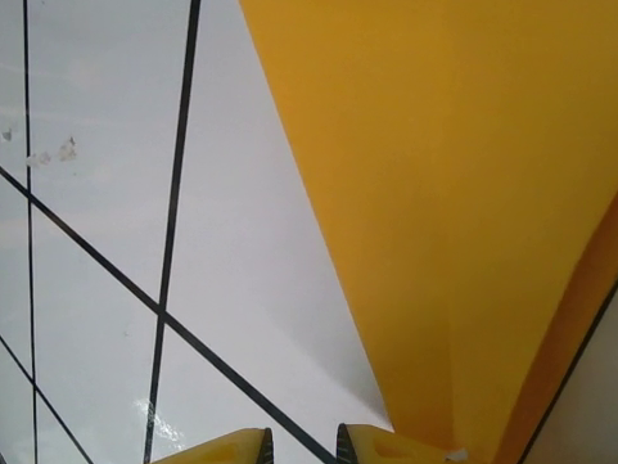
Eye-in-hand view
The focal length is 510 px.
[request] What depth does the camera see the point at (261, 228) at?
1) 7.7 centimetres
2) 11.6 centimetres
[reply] 2) 11.6 centimetres
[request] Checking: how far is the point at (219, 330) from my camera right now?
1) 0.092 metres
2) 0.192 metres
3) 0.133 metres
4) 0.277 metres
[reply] 3) 0.133 metres
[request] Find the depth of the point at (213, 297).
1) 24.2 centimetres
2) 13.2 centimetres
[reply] 2) 13.2 centimetres
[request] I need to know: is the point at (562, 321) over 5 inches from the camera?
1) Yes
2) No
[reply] 2) No
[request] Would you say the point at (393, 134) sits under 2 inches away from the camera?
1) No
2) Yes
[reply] 1) No
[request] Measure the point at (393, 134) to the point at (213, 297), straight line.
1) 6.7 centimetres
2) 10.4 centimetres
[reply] 1) 6.7 centimetres
